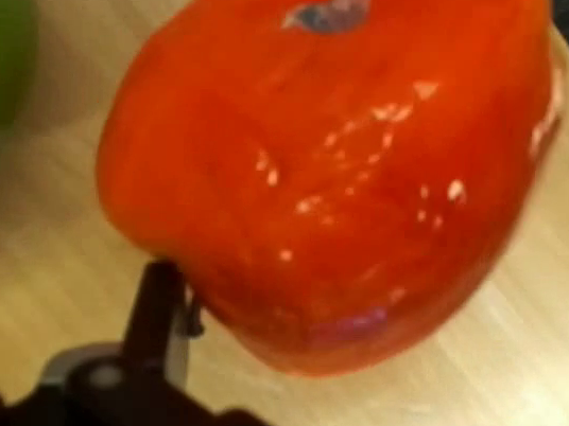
Prompt: Estimate how far from the lens the point at x=212, y=230 is. Measure in cm. Reply in plain English.
Response: Its depth is about 13.4 centimetres.

Prompt: which one closer to camera, the point at x=510, y=158 or the point at x=78, y=111? Reply in plain English.
Response: Looks like the point at x=510, y=158.

Prompt: Work out how far the point at x=299, y=312 is from the camera's viewpoint. Measure in cm. Reply in plain English.
Response: Its depth is about 13.3 centimetres.

Prompt: how far away is the point at x=98, y=393 from the camera in this shot
Measure in cm. Reply in plain English.
Response: It's about 10.1 centimetres away.

Prompt: Determine whether the point at x=419, y=232 is positioned at a distance of less than 27 centimetres from the camera. Yes or no?
Response: yes

Prompt: Find the depth of the point at x=535, y=13. Measure in cm. Reply in plain English.
Response: Roughly 13.4 centimetres from the viewpoint.

